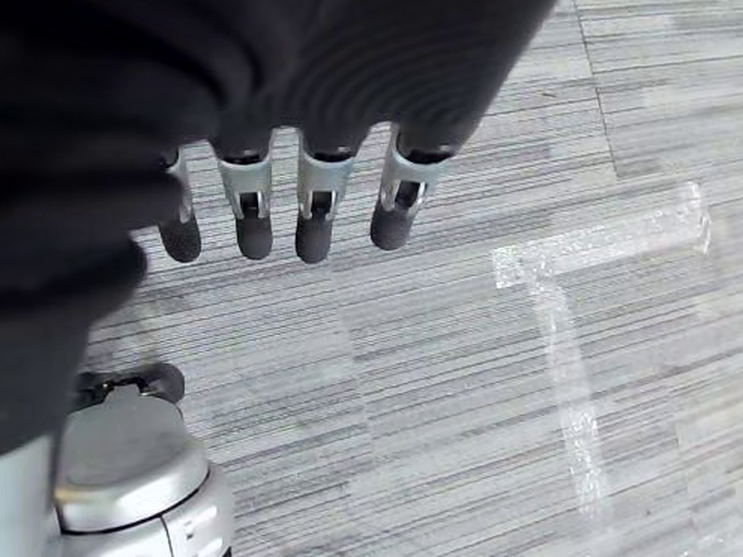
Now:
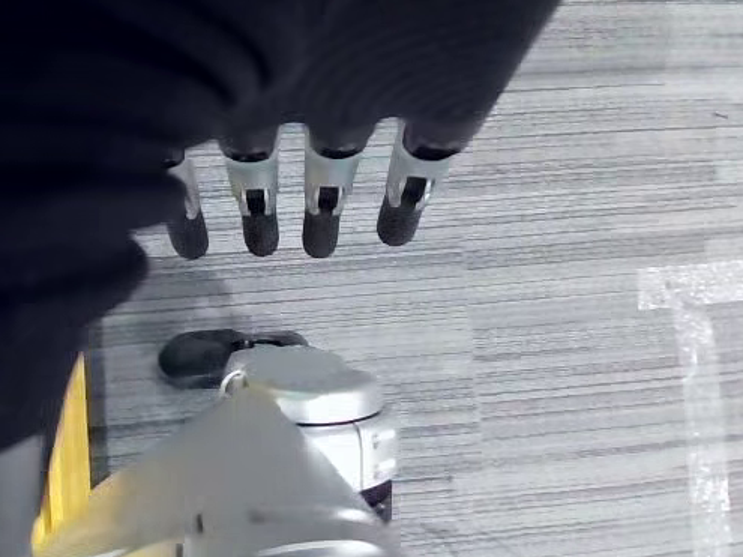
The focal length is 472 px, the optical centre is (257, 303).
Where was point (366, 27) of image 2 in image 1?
on the gripper
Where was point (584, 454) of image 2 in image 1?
[467, 434]
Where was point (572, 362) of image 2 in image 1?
[444, 348]
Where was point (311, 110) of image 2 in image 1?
on the gripper
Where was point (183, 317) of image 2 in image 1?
hidden
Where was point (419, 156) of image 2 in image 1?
on the gripper
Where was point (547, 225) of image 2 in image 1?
hidden
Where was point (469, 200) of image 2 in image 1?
hidden
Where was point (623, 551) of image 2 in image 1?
[516, 520]
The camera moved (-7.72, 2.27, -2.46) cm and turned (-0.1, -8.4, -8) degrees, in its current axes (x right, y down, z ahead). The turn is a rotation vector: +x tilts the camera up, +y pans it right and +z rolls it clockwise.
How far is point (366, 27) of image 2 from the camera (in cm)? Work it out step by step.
In image 1: it moves with the camera, so can't triangulate
Depth ≈ 7.0 cm
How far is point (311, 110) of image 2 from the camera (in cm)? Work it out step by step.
In image 1: it moves with the camera, so can't triangulate
Depth ≈ 9.4 cm
